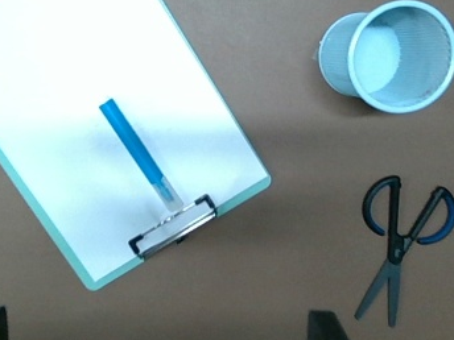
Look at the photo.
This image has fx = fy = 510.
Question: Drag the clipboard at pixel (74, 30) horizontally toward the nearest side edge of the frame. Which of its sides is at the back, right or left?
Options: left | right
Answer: right

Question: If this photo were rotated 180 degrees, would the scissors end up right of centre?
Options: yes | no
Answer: no

